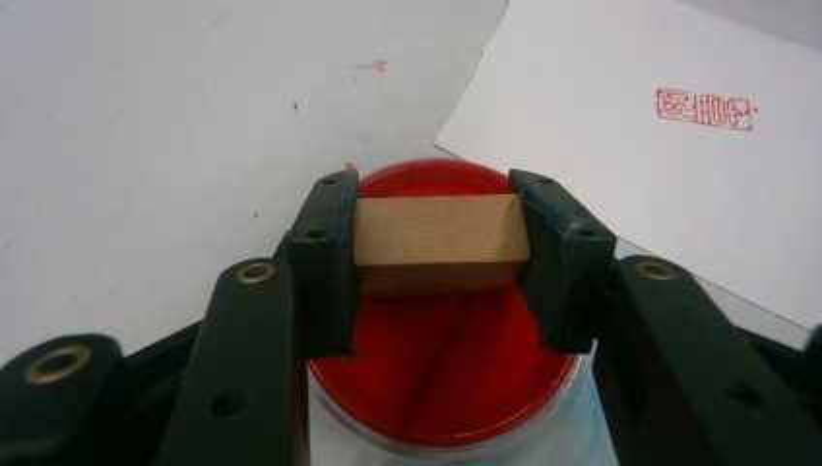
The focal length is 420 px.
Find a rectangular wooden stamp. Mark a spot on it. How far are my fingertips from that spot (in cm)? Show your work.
Where the fingertips would meet: at (429, 215), depth: about 10.8 cm
Rectangular wooden stamp: at (439, 241), depth: about 8.4 cm
Forward = object depth - fingertip depth = 8.4 - 10.8 = -2.4 cm
Right of the fingertips: about 0.1 cm
Down from the fingertips: about 0.6 cm
Total distance = sqrt(forward^2 + right^2 + down^2) = sqrt((-2.4)^2 + 0.1^2 + 0.6^2) = 2.5 cm
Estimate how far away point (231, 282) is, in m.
0.068
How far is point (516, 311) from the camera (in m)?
0.110
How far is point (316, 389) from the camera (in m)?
0.109
